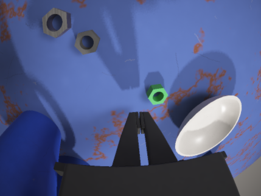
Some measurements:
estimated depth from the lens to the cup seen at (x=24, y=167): 63 mm
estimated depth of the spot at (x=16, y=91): 100 mm
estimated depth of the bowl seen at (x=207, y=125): 157 mm
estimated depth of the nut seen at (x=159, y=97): 120 mm
